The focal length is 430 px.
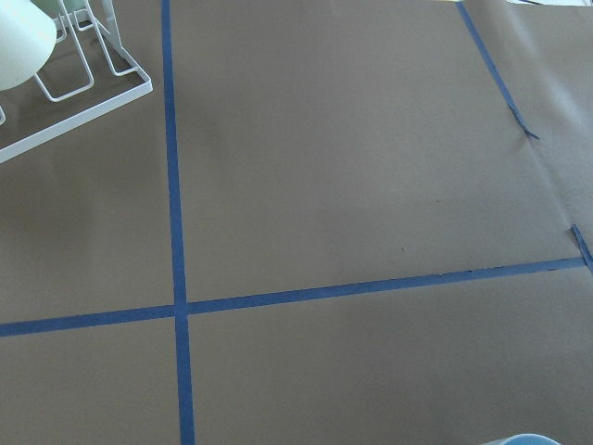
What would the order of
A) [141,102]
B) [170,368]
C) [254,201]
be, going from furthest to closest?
[141,102]
[254,201]
[170,368]

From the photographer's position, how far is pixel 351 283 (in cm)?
38.4

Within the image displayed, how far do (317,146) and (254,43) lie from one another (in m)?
0.158

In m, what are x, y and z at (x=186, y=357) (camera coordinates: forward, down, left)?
(0.334, 0.103, 0.086)

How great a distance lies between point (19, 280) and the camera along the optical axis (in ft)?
1.119

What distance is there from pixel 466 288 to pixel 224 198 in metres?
0.239

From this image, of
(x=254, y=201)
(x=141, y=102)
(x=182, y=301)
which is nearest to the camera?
(x=182, y=301)

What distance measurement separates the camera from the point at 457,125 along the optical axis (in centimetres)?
49.3

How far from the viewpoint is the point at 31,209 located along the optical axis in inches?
14.53

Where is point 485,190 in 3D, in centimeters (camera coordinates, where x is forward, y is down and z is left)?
(45.6, -3.6, -20.0)

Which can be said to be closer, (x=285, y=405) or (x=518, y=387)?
(x=285, y=405)

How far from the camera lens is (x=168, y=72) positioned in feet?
1.517

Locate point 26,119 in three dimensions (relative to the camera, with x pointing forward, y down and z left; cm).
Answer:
(40.5, -10.0, 25.5)

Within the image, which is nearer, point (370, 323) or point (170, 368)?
point (170, 368)

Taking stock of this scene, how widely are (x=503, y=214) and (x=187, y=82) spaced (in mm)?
360

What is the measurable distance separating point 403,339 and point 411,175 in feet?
0.567

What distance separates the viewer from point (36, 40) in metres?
0.323

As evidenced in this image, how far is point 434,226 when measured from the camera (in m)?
0.425

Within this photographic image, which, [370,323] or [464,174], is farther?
[464,174]

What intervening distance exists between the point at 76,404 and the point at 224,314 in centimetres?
12.2

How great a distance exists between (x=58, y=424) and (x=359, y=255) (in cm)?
26.9

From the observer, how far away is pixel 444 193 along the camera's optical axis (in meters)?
0.445

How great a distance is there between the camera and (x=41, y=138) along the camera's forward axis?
394mm
